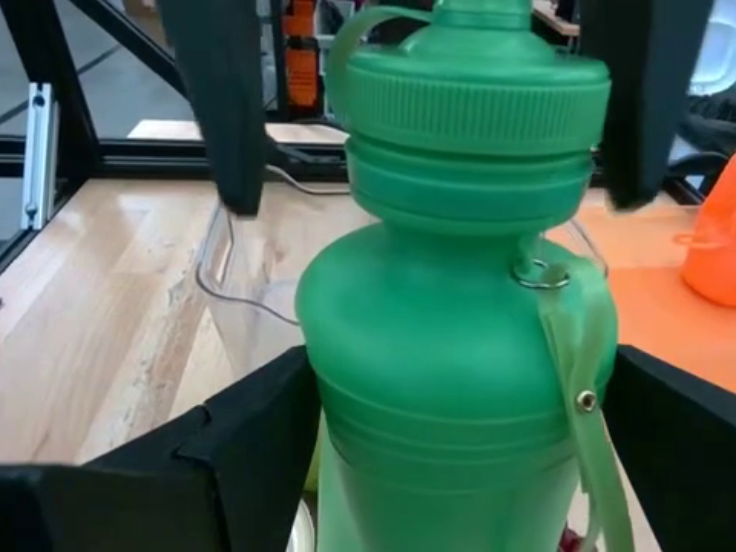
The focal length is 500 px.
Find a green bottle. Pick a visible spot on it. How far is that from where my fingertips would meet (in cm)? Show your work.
Where the fingertips would meet: pixel (459, 363), depth ≈ 10.9 cm
Green bottle: pixel (457, 315), depth ≈ 8.6 cm
Forward = object depth − fingertip depth = 8.6 − 10.9 = -2.3 cm
Right of the fingertips ≈ -0.3 cm
Down from the fingertips ≈ -1.2 cm
Total distance = √(forward² + right² + down²) = √((-2.3)² + (-0.3)² + (-1.2)²) = 2.6 cm
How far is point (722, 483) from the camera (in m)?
0.068
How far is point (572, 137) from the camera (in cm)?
7.5
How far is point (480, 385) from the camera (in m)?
0.083
